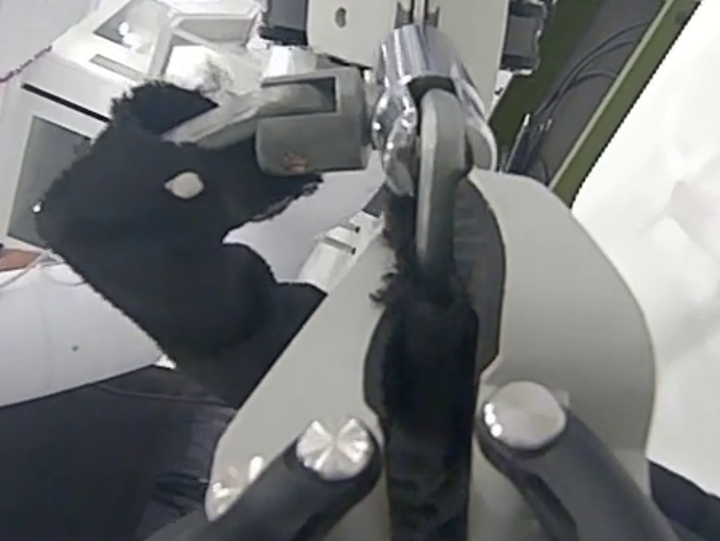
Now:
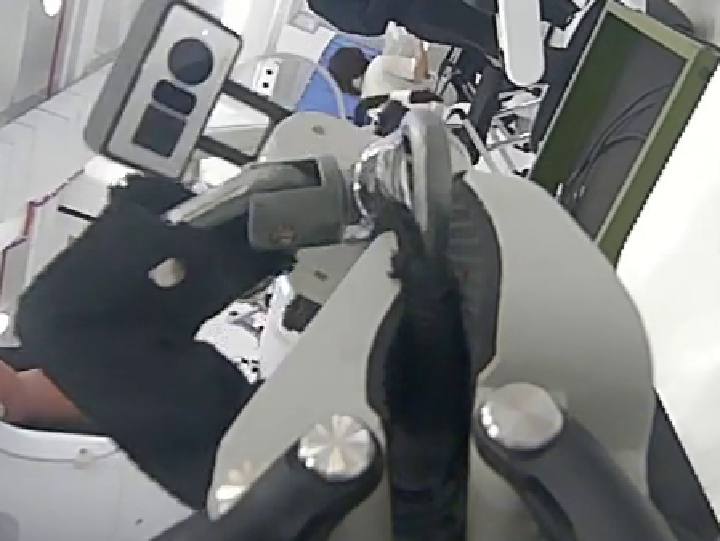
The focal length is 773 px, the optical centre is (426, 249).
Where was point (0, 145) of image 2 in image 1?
out of view
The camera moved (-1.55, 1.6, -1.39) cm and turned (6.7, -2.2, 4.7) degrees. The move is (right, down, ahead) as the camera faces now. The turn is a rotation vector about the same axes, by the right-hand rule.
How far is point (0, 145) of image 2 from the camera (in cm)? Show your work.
In image 1: out of view, so can't triangulate
Depth by eye ~ 512.7 cm
